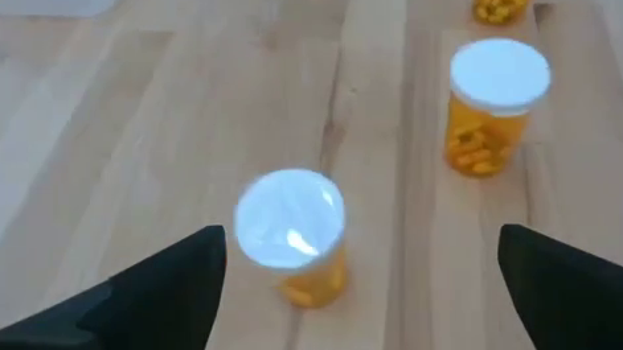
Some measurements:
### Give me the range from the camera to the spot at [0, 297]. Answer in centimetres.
24.2 centimetres

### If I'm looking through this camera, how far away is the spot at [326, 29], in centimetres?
32.7 centimetres

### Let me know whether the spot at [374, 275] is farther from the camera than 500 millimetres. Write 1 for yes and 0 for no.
0

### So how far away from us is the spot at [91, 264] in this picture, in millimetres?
246 millimetres

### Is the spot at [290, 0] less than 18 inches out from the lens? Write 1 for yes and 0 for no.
1

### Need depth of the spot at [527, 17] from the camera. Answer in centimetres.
30.6 centimetres

